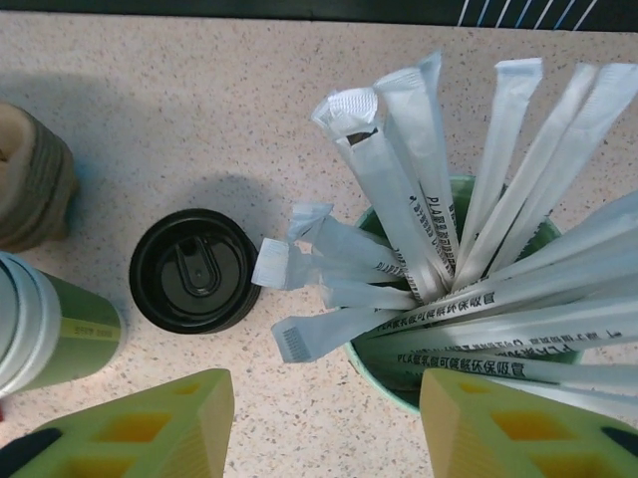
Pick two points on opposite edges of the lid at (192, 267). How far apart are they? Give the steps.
Actual size ≈ 8.8 cm
Edges: (188, 209), (198, 332)
Apparent size = √((198 - 188)² + (332 - 209)²) = 123 px
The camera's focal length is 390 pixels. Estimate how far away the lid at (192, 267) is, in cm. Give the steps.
Depth = focal length · actual size / apparent size = 390 · 8.8 / 123 = 27.9 cm
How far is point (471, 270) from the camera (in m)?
0.193
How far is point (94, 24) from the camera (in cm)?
41.3
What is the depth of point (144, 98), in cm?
38.4
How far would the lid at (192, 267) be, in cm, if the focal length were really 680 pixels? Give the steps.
Depth = focal length · actual size / apparent size = 680 · 8.8 / 123 = 48.7 cm
